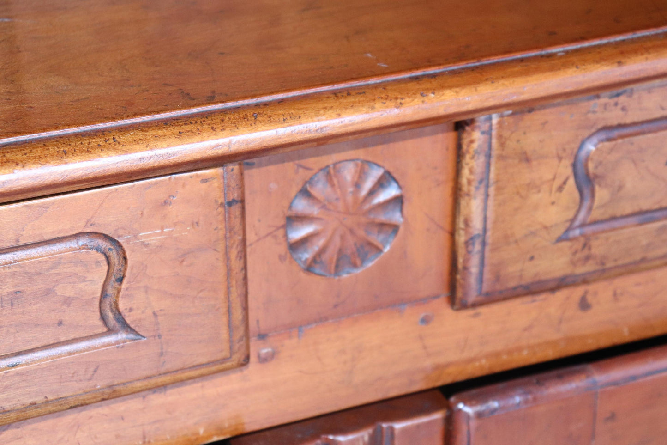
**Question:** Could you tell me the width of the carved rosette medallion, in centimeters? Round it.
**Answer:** roughly 8 cm

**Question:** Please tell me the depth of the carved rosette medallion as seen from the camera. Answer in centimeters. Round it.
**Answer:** It's roughly 66 cm from the lens.

